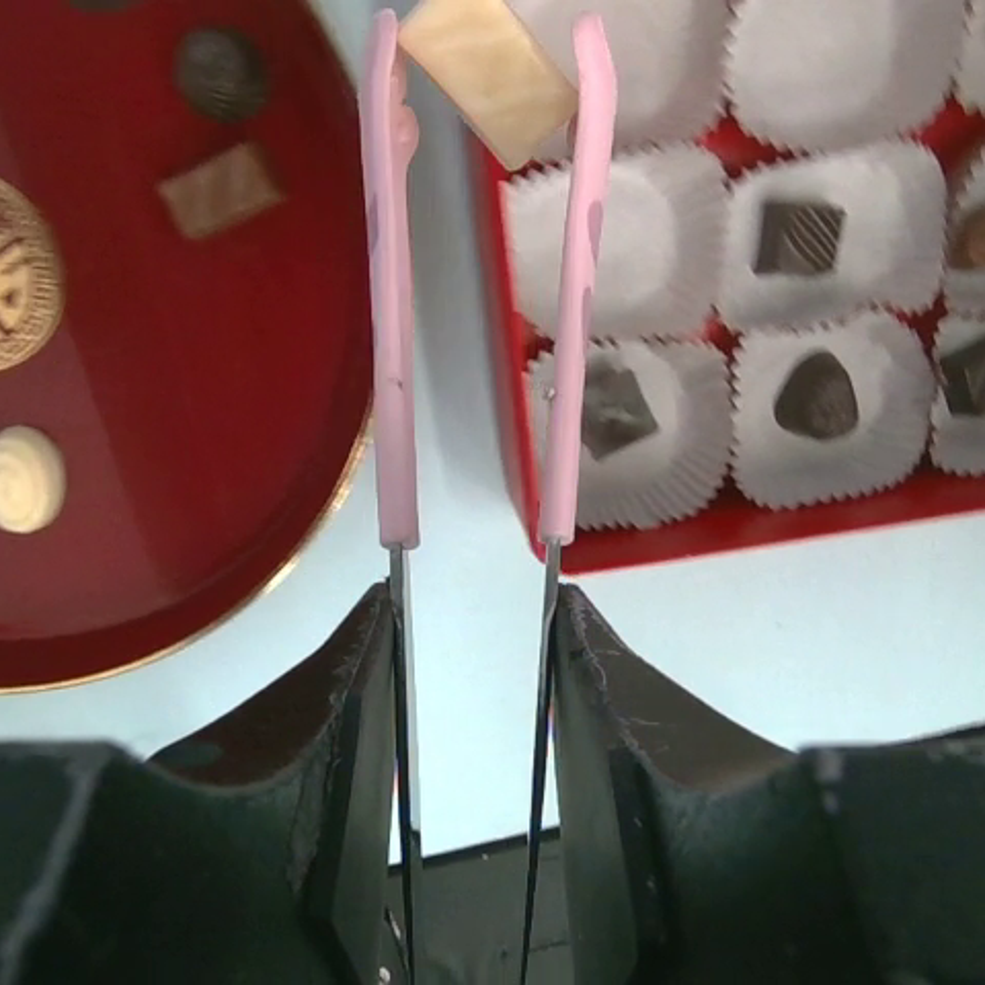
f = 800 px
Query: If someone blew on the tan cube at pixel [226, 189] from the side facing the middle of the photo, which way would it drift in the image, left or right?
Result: left
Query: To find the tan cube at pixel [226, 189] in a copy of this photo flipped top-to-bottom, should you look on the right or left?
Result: left
